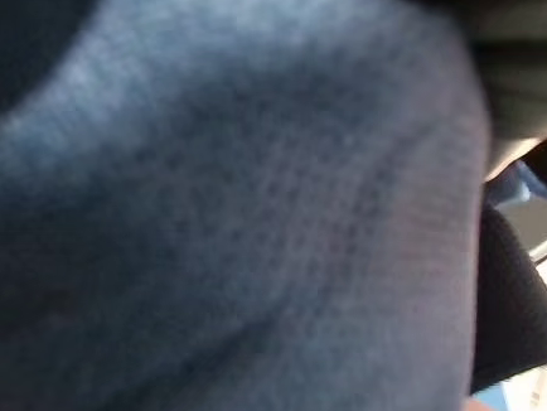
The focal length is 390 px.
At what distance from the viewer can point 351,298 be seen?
0.06 metres

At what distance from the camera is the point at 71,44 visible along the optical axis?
0.05 meters

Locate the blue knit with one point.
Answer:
(213, 247)

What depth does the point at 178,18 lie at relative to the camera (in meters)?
0.05

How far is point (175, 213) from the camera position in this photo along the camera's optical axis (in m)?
0.05

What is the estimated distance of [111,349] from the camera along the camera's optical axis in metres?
0.06

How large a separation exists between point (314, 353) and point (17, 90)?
5.6 centimetres

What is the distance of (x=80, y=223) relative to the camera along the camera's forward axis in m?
0.05

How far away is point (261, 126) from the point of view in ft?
0.18

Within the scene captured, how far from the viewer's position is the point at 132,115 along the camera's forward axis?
0.167 ft

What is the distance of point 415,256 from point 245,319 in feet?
0.10

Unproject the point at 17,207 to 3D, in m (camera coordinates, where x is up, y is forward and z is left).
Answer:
(0.000, 0.049, 0.034)

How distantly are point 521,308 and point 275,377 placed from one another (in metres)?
0.05

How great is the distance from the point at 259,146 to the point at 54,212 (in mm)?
29

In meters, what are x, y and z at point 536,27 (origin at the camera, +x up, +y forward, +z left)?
(0.024, 0.054, -0.034)
